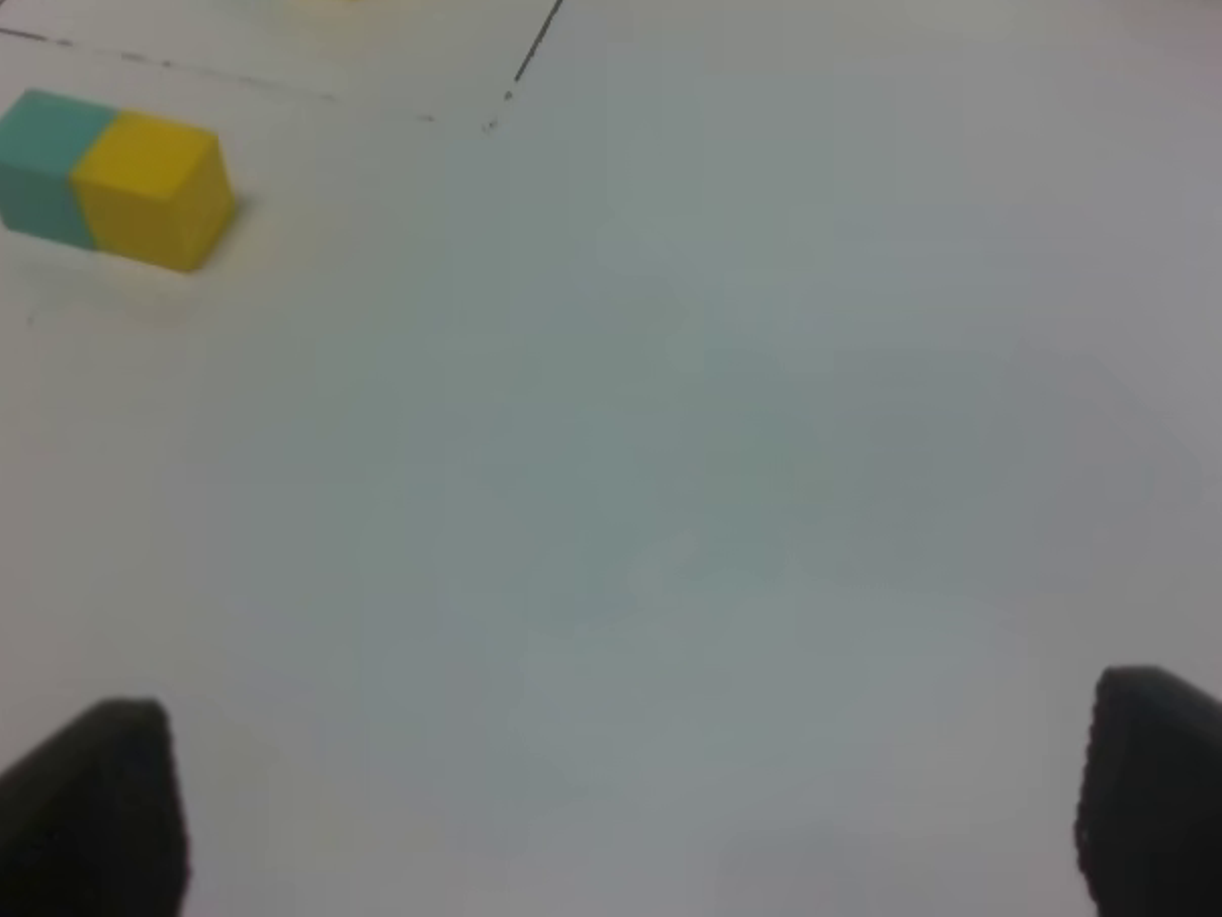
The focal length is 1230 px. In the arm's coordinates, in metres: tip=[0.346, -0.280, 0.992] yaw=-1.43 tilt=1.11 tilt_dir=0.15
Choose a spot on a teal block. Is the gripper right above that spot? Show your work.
Teal block: pixel (29, 156)
Going straight down, the gripper lands: below the picture
Error right in the picture ~ -0.170 m
Error up in the picture ~ 0.273 m
Picture right, in the arm's axes = (cos(yaw), sin(yaw)) = (cos(-1.43), sin(-1.43)) = (0.140, -0.990)
Picture up, in the arm's axes = (-sin(yaw), cos(yaw)) = (0.990, 0.140)
Move = error right * picture right + error up * picture up = -0.170 * (0.140, -0.990) + 0.273 * (0.990, 0.140) = (0.246, 0.207) m
Goal = tip + move = (0.346, -0.280) + (0.246, 0.207) = (0.592, -0.073) m
Length of the move = sqrt(0.246**2 + 0.207**2) = 0.322 m
Lined up (within 0.02 m)? 0.322 >= 0.02, so no
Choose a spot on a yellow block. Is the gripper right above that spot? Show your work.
Yellow block: pixel (154, 193)
Going straight down, the gripper lands: below the picture
Error right in the picture ~ -0.128 m
Error up in the picture ~ 0.259 m
Picture right, in the arm's axes = (cos(yaw), sin(yaw)) = (cos(-1.43), sin(-1.43)) = (0.140, -0.990)
Picture up, in the arm's axes = (-sin(yaw), cos(yaw)) = (0.990, 0.140)
Move = error right * picture right + error up * picture up = -0.128 * (0.140, -0.990) + 0.259 * (0.990, 0.140) = (0.238, 0.163) m
Goal = tip + move = (0.346, -0.280) + (0.238, 0.163) = (0.584, -0.117) m
Length of the move = sqrt(0.238**2 + 0.163**2) = 0.288 m
Lined up (within 0.02 m)? 0.288 >= 0.02, so no
